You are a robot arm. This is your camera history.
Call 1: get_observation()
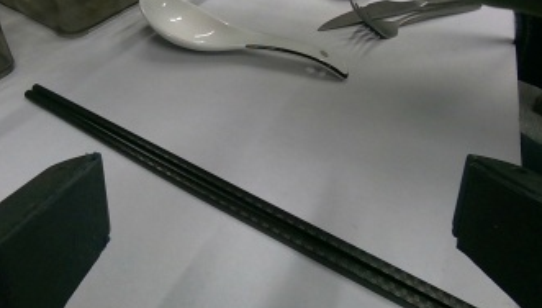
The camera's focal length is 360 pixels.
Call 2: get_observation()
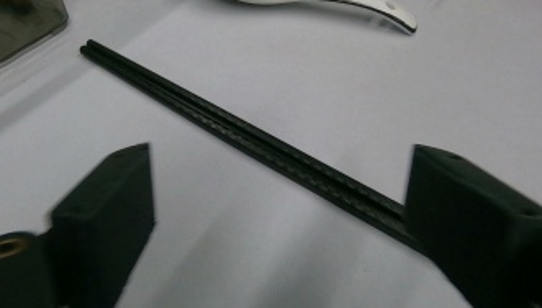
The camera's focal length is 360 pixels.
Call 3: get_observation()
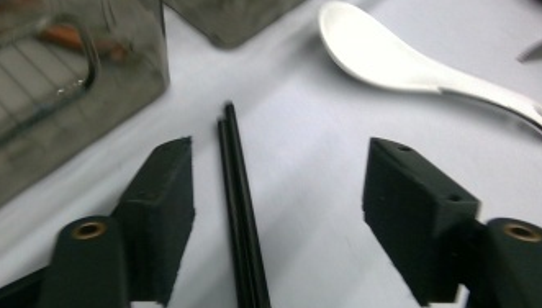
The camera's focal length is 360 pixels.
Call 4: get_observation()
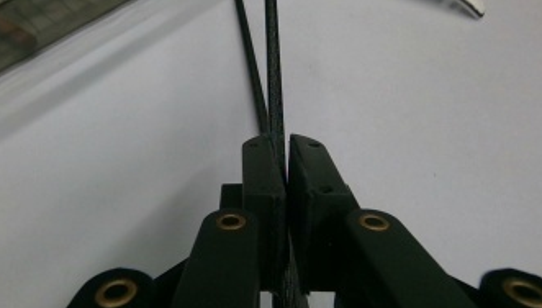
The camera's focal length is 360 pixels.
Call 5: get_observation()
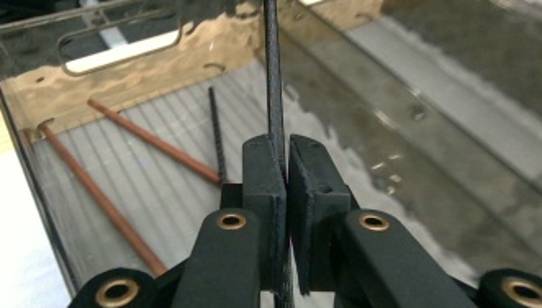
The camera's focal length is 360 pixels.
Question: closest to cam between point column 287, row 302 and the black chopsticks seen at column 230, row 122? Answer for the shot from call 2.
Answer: Closer: point column 287, row 302

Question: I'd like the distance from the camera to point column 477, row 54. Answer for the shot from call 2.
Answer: It's roughly 20.9 cm from the lens.

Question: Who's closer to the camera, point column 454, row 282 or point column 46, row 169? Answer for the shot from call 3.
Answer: That would be point column 454, row 282.

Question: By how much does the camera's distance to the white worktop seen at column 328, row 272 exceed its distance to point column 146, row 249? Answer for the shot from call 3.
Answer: Estimated 6.8 cm.

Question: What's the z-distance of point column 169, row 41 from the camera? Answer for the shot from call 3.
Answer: That's 17.5 cm.

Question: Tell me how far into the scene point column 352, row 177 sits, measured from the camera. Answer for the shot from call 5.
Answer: Somewhere near 22.0 cm.

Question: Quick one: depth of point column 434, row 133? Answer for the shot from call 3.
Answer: 17.6 cm.

